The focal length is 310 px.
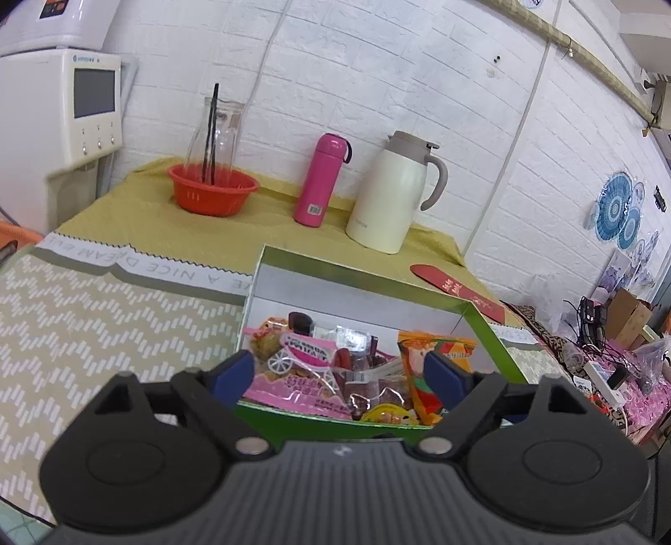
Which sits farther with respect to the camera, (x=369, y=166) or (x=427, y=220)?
(x=427, y=220)

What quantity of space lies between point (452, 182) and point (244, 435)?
0.81 m

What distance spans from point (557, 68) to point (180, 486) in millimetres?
1106

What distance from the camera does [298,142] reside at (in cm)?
63.8

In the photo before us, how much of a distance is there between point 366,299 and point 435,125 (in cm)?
53.2

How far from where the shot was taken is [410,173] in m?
0.61

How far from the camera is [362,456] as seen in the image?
56 millimetres

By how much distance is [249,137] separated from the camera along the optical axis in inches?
24.04

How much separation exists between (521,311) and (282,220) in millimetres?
807

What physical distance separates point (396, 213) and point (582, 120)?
2.563 ft

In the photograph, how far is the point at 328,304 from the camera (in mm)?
373

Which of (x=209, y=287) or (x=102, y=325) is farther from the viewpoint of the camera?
(x=209, y=287)

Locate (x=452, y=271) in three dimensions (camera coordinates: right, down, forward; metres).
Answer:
(0.263, -0.019, 0.743)

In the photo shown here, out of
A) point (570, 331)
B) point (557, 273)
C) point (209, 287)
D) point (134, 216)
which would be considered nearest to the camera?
point (209, 287)

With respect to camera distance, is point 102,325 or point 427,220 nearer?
point 102,325

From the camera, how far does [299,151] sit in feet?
2.13

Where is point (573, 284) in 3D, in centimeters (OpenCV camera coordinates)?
(96.5, 2.0, 106.8)

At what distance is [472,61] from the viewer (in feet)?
1.95

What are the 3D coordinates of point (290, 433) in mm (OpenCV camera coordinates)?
(-33, 92, 168)

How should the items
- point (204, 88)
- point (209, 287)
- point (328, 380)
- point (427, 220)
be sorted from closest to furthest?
point (328, 380), point (209, 287), point (204, 88), point (427, 220)

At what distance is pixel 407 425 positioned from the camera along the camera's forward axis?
7.14 inches

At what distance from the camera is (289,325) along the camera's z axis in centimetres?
31.6

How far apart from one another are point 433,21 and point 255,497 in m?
0.84
